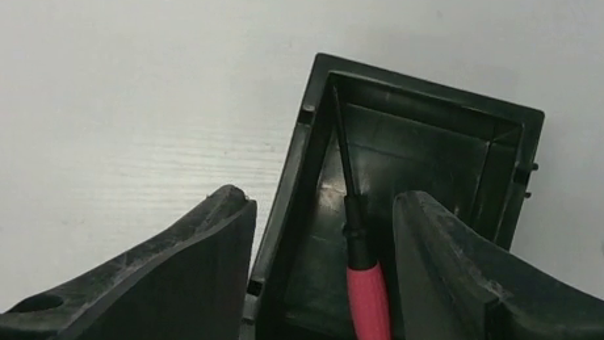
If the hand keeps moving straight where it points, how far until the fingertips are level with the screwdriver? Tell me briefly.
It's 1.9 inches.

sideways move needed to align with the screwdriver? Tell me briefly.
It's 1.0 inches to the right.

